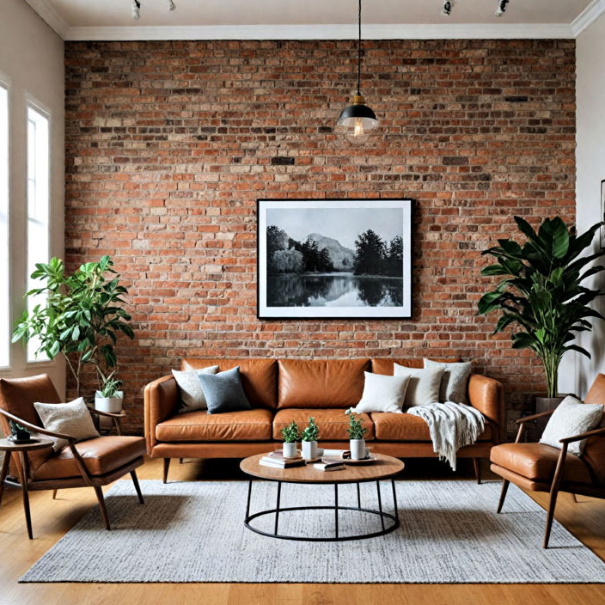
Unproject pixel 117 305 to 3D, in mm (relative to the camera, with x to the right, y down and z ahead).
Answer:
(-1771, 29, 6641)

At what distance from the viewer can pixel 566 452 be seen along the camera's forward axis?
412 centimetres

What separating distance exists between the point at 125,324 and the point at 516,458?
3.81m

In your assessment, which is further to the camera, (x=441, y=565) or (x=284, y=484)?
(x=284, y=484)

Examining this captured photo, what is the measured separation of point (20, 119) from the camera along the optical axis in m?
5.76

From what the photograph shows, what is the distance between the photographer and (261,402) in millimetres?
6195

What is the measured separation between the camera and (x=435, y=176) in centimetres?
660

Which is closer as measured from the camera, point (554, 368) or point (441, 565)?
point (441, 565)

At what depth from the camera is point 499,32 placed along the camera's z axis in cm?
656

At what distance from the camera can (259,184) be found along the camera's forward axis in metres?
6.62

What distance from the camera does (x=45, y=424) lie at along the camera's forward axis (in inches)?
178

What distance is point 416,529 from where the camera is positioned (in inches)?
167

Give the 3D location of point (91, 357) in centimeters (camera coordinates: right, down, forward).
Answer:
(-196, 52, 647)

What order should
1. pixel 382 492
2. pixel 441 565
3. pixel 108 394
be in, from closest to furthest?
1. pixel 441 565
2. pixel 382 492
3. pixel 108 394

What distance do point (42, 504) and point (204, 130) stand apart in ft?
12.0

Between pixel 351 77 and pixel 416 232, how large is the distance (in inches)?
62.8

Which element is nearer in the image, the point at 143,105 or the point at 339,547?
the point at 339,547

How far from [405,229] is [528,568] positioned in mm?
3613

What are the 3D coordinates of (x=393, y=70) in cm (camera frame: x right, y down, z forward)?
(86, -221, 660)

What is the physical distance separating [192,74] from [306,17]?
1.20 meters

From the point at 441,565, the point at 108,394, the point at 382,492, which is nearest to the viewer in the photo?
the point at 441,565

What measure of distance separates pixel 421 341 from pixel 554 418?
212 cm

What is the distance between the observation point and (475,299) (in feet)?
21.6
